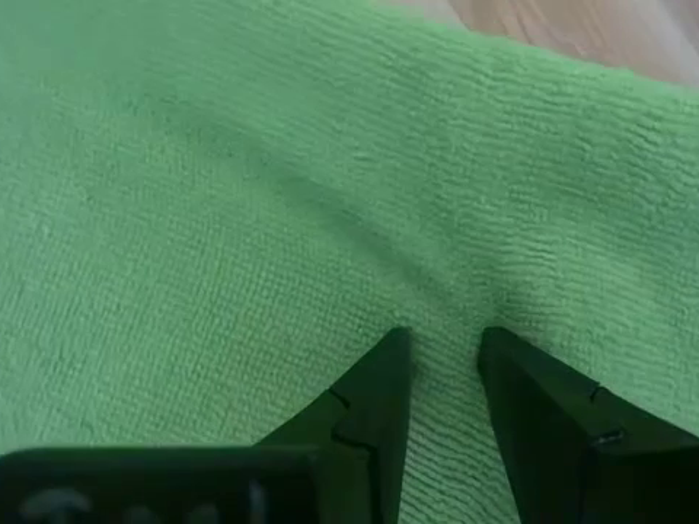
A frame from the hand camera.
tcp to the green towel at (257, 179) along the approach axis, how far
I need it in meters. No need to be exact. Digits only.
0.02

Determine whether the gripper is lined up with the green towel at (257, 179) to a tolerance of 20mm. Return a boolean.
False

